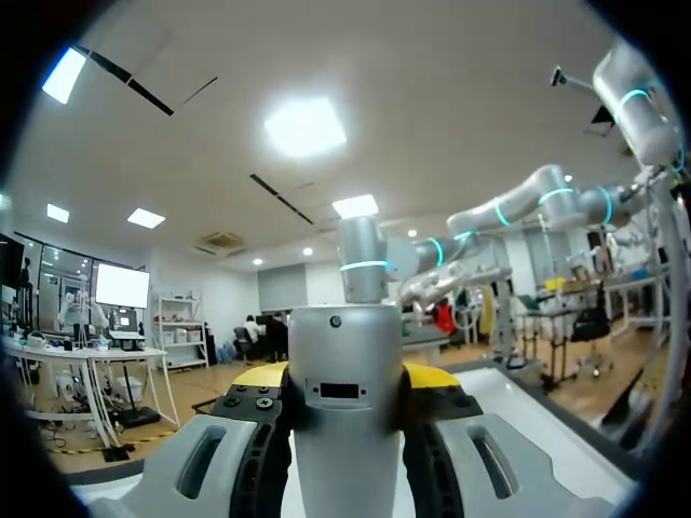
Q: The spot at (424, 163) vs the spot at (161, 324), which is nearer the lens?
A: The spot at (424, 163) is nearer the lens.
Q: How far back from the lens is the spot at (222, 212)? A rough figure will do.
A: Approximately 10 ft.
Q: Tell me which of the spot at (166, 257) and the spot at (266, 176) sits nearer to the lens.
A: Looks like the spot at (266, 176).
